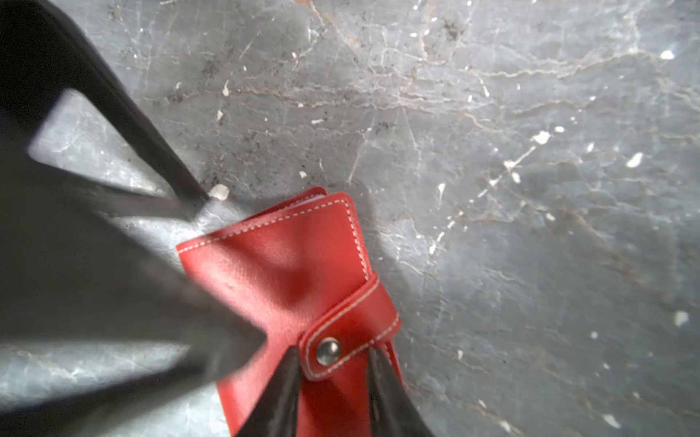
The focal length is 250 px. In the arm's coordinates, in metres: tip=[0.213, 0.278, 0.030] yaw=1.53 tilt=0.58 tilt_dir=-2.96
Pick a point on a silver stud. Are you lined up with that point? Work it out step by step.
Silver stud: pixel (329, 346)
Going straight down, the gripper lands at: (332, 358)
Gap right in the picture ≈ 0.000 m
Gap up in the picture ≈ 0.006 m
Picture right, in the arm's axes = (cos(yaw), sin(yaw)) = (cos(1.53), sin(1.53)) = (0.041, 0.999)
Picture up, in the arm's axes = (-sin(yaw), cos(yaw)) = (-0.999, 0.041)
Move = gap right × picture right + gap up × picture up = 0.000 × (0.041, 0.999) + 0.006 × (-0.999, 0.041) = (-0.006, 0.000) m
Goal = tip + move = (0.213, 0.278) + (-0.006, 0.000) = (0.207, 0.278) m
Length of the move = √((-0.006)² + 0.000²) = 0.006 m
Lined up (within 0.02 m)? 0.006 < 0.02, so yes
